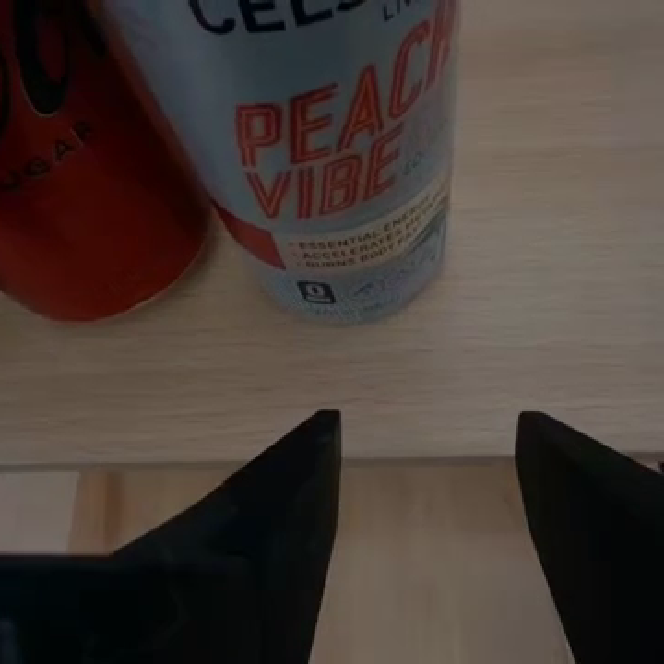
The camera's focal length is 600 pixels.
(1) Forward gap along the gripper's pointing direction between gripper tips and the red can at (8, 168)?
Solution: 2.1cm
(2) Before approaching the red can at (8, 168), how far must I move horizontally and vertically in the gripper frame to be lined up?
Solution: left 8.1cm, up 4.7cm
